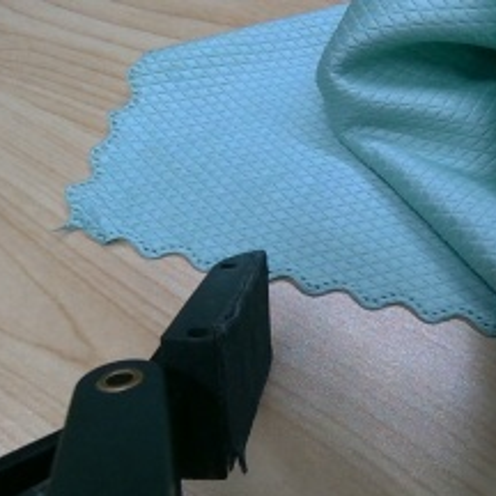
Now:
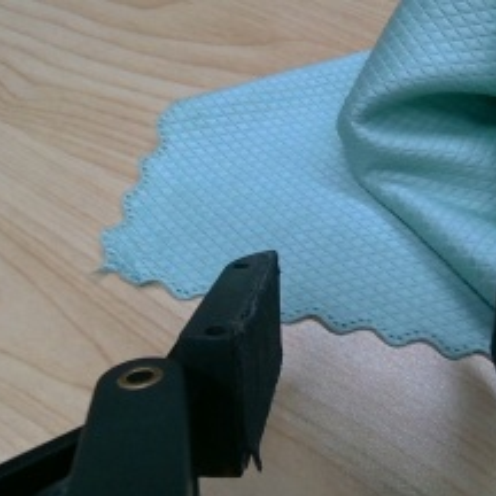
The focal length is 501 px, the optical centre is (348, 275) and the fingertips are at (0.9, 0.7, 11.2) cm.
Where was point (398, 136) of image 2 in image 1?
[380, 89]
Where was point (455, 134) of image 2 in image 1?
[441, 88]
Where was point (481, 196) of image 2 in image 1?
[466, 155]
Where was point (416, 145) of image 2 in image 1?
[399, 99]
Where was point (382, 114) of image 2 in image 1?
[364, 65]
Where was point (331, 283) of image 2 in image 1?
[306, 243]
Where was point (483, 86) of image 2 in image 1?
[470, 34]
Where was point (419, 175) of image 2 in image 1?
[401, 131]
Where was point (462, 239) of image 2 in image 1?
[443, 198]
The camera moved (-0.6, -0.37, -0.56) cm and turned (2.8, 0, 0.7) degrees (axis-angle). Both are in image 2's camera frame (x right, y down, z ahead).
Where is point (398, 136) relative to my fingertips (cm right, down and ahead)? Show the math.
Same point in image 1: (380, 89)
Lens distortion: small
With the camera's turn undone = (380, 89) rotated by (-2.8, 0, -0.7) degrees = (377, 116)
Parallax in x = 377 - 398 = -21 px
Pixels from centre = 377 - 348 = 29 px
Depth = (focal length * move right - pixels from centre * move ahead) / parallax = (501 * (-0.6) - 29 * (-0.56)) / (-21) = (-300.6 - (-16.24)) / (-21) = -284.36 / (-21) = 13.5 cm
Right of the camera = (x - centre x) * depth / focal length = (398 - 348) * 13.5 / 501 = 1.3 cm
Down from the camera = (y - centre y) * depth / focal length = (136 - 275) * 13.5 / 501 = -3.7 cm
Offset = (right, down, depth) - fingertips = (1.3, -3.7, 13.5) - (0.9, 0.7, 11.2) = (0.4, -4.4, 2.3) cm
Between the fingers? no
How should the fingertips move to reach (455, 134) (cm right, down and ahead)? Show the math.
Same point in image 1: (441, 88)
Lens distortion: small
With the camera's turn undone = (441, 88) rotated by (-2.8, 0, -0.7) degrees = (437, 114)
Parallax in y = 114 - 134 = -20 px
Pixels from centre = 114 - 275 = -161 px
Depth = (focal length * move down - pixels from centre * move ahead) / parallax = (501 * (-0.37) - (-161) * (-0.56)) / (-20) = (-185.37 - 90.16) / (-20) = -275.53 / (-20) = 13.8 cm
Right of the camera = (x - centre x) * depth / focal length = (455 - 348) * 13.8 / 501 = 2.9 cm
Down from the camera = (y - centre y) * depth / focal length = (134 - 275) * 13.8 / 501 = -3.9 cm
Offset = (right, down, depth) - fingertips = (2.9, -3.9, 13.8) - (0.9, 0.7, 11.2) = (2.0, -4.6, 2.6) cm
Between the fingers? no
